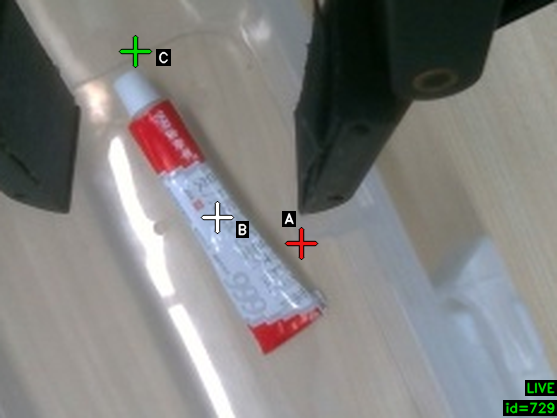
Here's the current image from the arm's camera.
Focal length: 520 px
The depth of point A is 23.0 cm.
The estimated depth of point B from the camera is 20.8 cm.
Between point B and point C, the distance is 8.6 cm.
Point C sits 22.8 cm from the camera.
